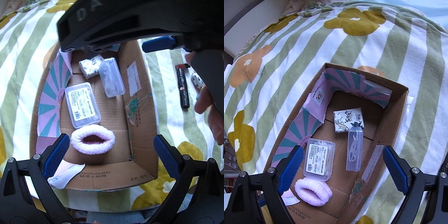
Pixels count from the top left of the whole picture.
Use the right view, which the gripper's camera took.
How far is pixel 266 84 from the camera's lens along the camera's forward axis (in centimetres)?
34.9

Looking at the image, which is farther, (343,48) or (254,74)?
(254,74)

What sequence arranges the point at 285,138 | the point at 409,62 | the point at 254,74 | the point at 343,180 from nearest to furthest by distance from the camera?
1. the point at 285,138
2. the point at 343,180
3. the point at 409,62
4. the point at 254,74

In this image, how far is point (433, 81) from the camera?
0.720ft

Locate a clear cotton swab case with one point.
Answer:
(320,158)

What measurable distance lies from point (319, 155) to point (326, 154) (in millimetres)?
17

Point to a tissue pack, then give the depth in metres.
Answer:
(348, 120), 0.235 metres

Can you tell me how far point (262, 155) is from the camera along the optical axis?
267mm

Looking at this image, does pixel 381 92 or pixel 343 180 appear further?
pixel 343 180

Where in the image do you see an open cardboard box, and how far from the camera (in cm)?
[396, 109], 16.9 cm

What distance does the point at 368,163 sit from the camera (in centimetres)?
18.0

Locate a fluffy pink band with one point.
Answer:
[313, 191]

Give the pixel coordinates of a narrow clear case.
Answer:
(355, 149)

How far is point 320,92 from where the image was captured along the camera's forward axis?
0.231 meters

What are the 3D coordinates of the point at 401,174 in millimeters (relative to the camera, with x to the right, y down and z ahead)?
(48, 46, 62)

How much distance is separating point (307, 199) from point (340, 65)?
27.2cm

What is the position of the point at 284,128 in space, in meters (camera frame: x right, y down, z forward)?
(-0.089, 0.029, 0.178)

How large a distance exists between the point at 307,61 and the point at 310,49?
6.3 centimetres

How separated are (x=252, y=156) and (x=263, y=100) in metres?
0.199

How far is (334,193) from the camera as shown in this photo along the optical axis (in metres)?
0.204

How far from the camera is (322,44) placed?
0.341 m

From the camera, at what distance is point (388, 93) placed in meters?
0.183
